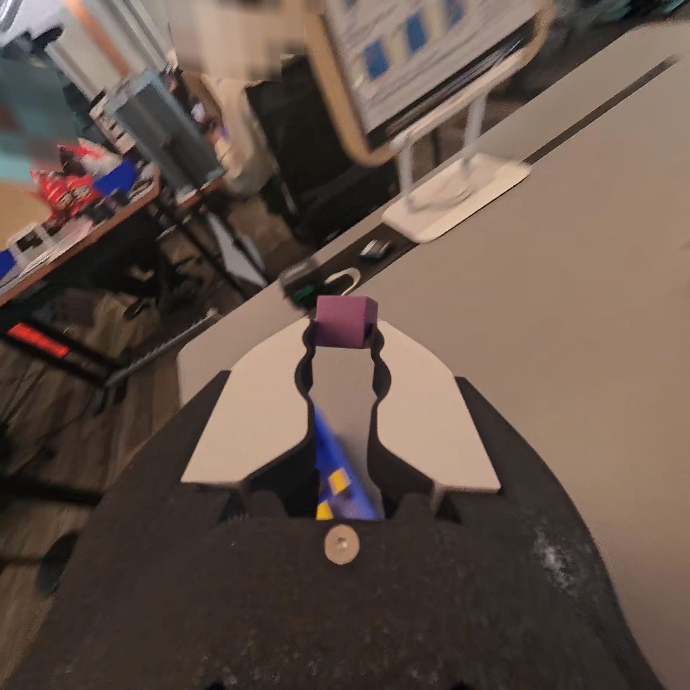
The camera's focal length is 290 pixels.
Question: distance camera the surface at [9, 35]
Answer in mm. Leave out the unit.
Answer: 3686

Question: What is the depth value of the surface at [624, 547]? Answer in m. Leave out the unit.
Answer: 0.219

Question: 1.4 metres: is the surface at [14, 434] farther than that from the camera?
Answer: yes

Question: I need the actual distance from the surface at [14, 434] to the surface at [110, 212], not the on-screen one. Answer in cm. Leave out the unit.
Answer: 217.6

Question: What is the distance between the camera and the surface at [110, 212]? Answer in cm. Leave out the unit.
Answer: 133.1

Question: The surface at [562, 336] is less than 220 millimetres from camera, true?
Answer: no

